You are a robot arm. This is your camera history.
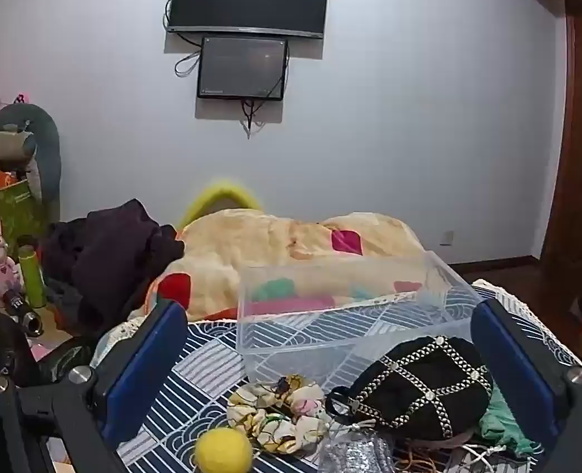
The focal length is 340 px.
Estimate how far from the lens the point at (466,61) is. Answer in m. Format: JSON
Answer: {"result_m": 1.53}
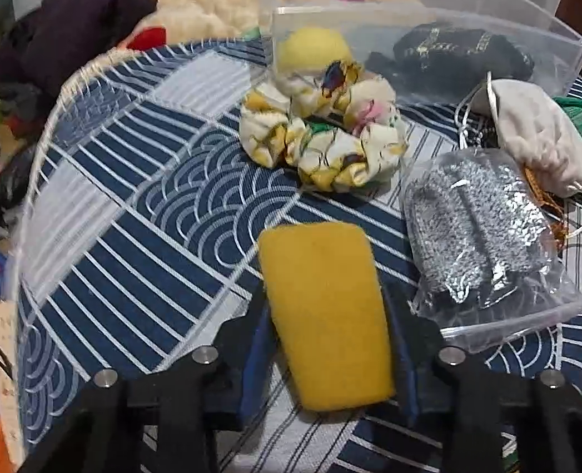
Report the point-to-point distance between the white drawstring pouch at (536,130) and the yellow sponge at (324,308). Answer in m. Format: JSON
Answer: {"result_m": 0.15}
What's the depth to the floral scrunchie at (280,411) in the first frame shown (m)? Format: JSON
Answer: {"result_m": 0.28}
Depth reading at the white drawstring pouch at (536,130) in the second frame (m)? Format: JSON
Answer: {"result_m": 0.15}
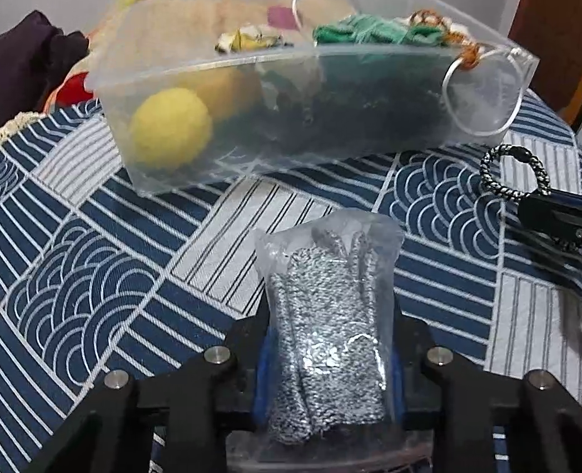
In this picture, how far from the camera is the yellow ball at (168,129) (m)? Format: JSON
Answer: {"result_m": 0.14}
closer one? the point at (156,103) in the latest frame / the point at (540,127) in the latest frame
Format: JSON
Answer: {"result": "point at (156,103) in the latest frame"}
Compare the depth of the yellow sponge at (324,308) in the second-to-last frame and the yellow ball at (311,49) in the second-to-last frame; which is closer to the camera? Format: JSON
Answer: {"result": "yellow sponge"}
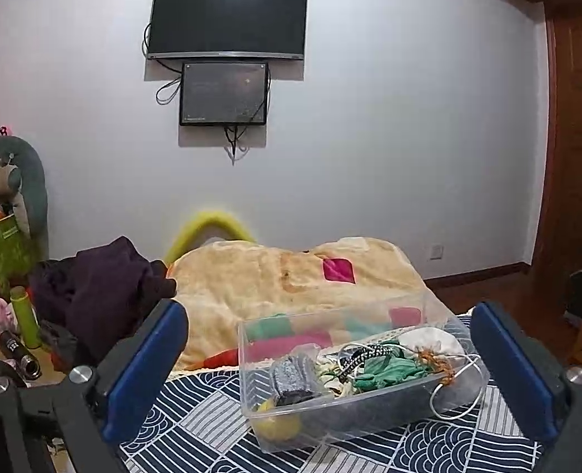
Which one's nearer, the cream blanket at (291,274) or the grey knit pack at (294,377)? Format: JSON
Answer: {"result": "grey knit pack"}
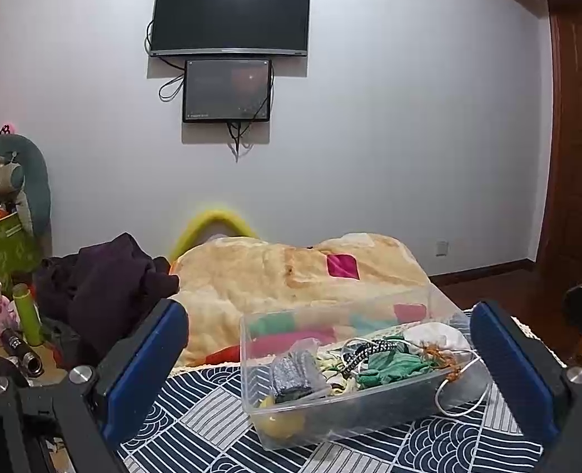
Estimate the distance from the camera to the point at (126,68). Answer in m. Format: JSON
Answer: {"result_m": 1.30}
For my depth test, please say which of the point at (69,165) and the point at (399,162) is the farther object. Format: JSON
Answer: {"result": "point at (399,162)"}
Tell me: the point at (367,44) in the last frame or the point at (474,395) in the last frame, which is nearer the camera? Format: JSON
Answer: {"result": "point at (474,395) in the last frame"}
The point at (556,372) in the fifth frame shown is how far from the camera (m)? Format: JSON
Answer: {"result_m": 0.07}
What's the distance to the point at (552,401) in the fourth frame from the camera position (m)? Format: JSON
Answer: {"result_m": 0.06}
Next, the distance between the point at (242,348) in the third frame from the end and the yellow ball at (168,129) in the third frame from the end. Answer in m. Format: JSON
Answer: {"result_m": 0.10}
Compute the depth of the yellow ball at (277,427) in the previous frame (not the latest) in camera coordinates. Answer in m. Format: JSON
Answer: {"result_m": 0.28}
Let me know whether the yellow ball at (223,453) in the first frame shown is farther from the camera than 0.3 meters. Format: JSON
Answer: {"result": false}
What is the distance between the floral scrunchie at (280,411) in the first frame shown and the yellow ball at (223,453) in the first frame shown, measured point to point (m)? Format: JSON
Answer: {"result_m": 0.08}
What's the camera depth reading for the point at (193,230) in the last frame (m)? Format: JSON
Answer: {"result_m": 1.57}
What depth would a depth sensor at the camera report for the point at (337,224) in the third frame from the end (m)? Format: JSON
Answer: {"result_m": 0.13}
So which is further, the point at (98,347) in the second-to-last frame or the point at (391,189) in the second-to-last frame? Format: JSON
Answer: {"result": "point at (391,189) in the second-to-last frame"}
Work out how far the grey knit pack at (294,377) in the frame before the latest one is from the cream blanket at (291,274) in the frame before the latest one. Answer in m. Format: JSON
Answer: {"result_m": 0.55}
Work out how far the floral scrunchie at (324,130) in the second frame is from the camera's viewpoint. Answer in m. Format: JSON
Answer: {"result_m": 0.16}
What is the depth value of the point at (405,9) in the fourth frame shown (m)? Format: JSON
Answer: {"result_m": 1.45}
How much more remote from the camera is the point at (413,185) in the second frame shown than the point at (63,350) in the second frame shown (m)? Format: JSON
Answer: {"result_m": 0.04}
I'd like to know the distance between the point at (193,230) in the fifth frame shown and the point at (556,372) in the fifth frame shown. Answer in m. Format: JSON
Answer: {"result_m": 1.60}
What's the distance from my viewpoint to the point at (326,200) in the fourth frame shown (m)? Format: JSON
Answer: {"result_m": 1.68}
